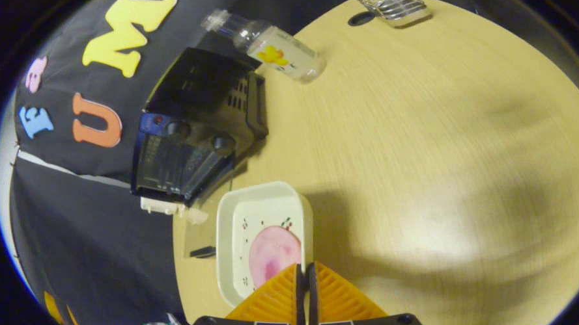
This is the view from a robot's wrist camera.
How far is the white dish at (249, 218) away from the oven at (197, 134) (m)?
approx. 0.156 m
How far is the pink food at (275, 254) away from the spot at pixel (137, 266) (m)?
approx. 1.330 m
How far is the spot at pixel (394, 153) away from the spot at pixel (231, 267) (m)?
approx. 0.223 m
